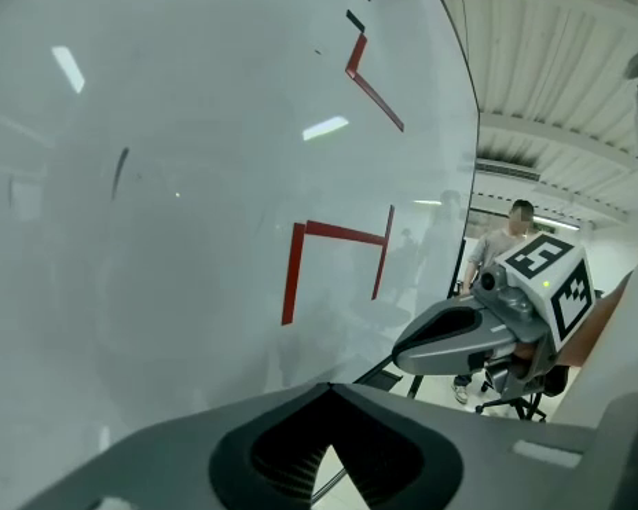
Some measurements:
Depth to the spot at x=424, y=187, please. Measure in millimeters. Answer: 319 millimeters
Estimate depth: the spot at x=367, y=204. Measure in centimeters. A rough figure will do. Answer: 21 centimeters
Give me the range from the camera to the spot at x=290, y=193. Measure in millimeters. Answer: 142 millimeters
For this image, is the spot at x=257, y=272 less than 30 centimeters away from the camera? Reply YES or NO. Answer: YES
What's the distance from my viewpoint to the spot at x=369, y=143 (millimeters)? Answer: 194 millimeters
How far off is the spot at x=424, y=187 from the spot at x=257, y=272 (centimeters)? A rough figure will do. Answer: 31 centimeters
